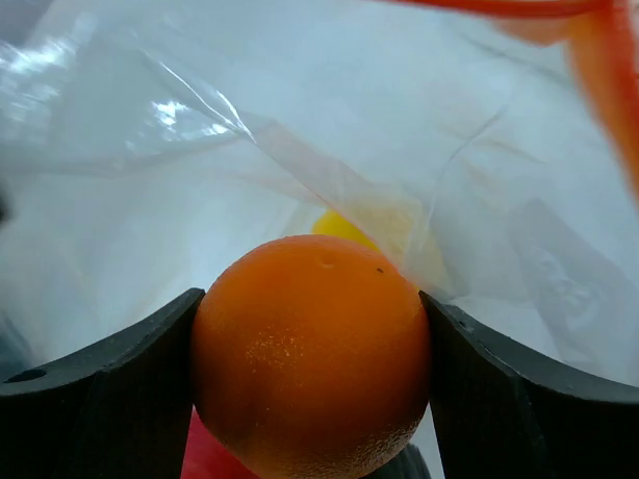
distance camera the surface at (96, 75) Its depth is about 40.3 centimeters.
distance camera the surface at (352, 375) Its depth is about 10.3 centimeters.
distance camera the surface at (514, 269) Its depth is about 24.2 centimeters.
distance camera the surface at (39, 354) Its depth is about 35.0 centimeters.
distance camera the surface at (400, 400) Its depth is about 10.8 centimeters.
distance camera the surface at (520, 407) Its depth is about 7.1 centimeters.
